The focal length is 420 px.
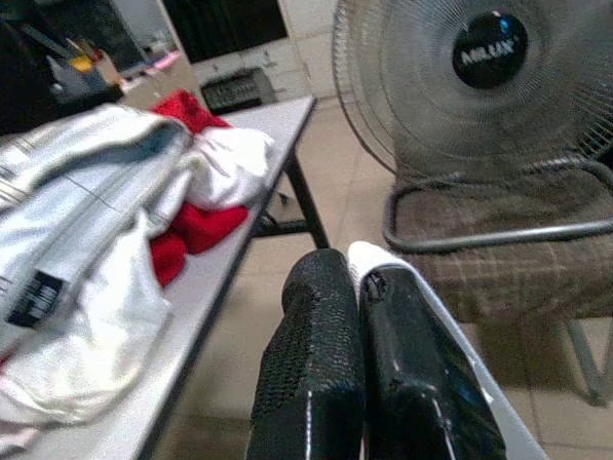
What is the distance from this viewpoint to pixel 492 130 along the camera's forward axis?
65.5cm

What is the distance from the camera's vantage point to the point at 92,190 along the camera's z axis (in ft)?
1.153

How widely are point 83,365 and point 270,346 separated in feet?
0.953

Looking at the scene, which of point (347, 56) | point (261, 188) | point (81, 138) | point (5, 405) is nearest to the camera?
point (5, 405)

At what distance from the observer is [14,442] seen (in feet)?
0.936

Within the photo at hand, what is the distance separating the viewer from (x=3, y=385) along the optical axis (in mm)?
286

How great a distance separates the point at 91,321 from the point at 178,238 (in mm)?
115

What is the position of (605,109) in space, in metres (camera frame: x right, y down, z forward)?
(0.451, -0.182, 0.623)

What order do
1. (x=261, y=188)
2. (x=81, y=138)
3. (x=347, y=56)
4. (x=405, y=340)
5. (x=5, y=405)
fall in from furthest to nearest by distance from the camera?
(x=347, y=56)
(x=261, y=188)
(x=81, y=138)
(x=5, y=405)
(x=405, y=340)

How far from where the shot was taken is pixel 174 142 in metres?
0.408

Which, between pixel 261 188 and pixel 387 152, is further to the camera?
pixel 387 152

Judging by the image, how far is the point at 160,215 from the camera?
378mm

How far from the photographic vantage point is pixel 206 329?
34.9cm

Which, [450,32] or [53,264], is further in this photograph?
[450,32]

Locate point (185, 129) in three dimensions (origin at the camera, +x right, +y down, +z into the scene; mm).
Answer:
(-115, -94, 402)

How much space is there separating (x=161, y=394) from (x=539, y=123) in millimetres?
657

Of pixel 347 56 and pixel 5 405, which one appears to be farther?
pixel 347 56

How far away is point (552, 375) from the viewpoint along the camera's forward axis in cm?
91.7

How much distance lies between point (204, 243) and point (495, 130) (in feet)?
1.620

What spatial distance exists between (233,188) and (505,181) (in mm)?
633

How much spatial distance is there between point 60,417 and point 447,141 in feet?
2.035

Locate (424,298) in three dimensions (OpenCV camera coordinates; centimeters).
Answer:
(2.1, 1.2, 7.4)

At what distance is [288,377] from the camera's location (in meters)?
0.060
